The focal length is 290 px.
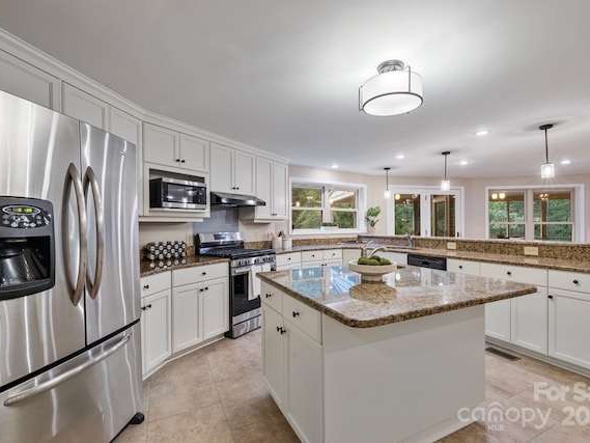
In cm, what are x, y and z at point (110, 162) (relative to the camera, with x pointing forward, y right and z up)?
(175, -109, 35)

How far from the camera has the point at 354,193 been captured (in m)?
6.11

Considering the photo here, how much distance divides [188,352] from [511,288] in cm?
286

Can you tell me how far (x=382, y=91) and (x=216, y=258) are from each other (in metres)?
2.41

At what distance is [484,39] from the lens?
5.30 ft

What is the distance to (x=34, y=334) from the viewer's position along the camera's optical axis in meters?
1.32

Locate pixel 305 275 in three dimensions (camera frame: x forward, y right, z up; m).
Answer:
(2.07, 0.08, -0.39)

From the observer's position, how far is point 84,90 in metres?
2.20

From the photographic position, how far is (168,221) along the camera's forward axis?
3.20m

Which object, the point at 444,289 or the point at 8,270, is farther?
the point at 444,289

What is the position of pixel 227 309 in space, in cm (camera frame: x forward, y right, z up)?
(325, -75, -99)

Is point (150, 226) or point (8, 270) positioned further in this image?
point (150, 226)

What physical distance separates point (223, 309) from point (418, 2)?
10.1ft

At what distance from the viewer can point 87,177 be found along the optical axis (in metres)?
1.57

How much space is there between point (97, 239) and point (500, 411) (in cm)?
274

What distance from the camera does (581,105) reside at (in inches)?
97.5

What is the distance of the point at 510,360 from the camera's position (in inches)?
100

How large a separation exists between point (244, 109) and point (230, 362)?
2.38 m

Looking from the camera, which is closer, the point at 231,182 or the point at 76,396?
the point at 76,396

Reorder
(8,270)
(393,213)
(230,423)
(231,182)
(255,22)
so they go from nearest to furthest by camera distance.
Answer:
(8,270), (255,22), (230,423), (231,182), (393,213)

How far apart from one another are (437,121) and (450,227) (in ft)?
14.6

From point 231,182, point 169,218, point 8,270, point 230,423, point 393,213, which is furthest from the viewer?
point 393,213

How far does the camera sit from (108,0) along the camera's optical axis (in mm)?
1427
